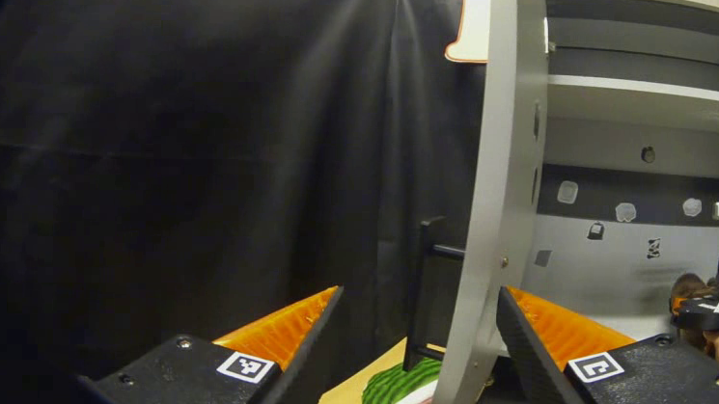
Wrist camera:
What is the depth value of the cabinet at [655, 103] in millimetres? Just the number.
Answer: 275
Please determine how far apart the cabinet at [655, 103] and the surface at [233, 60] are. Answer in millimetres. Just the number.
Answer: 711
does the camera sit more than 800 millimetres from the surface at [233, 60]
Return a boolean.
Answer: False
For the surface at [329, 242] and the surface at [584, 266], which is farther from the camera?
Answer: surface at [329, 242]
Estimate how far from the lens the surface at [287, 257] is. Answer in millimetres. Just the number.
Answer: 661
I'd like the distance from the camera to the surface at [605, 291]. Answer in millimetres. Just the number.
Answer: 488
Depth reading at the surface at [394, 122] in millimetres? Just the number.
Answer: 810
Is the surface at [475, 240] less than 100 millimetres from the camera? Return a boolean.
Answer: False
